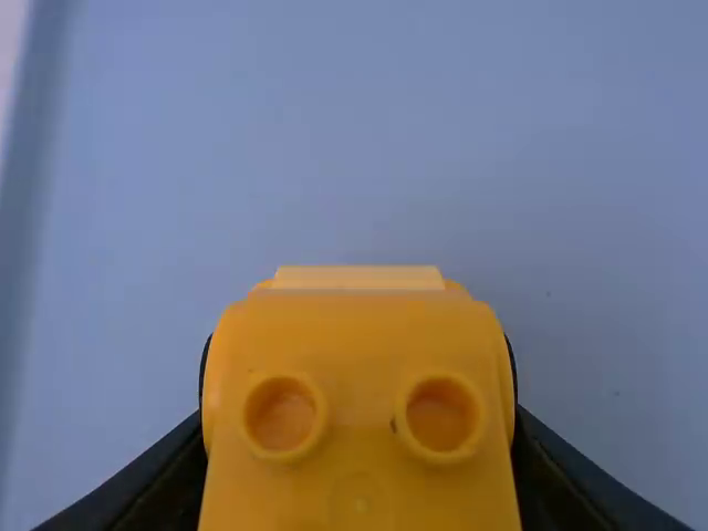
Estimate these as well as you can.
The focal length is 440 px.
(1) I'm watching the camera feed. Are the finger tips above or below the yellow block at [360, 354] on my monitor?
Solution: below
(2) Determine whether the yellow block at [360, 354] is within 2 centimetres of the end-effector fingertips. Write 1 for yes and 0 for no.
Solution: 0
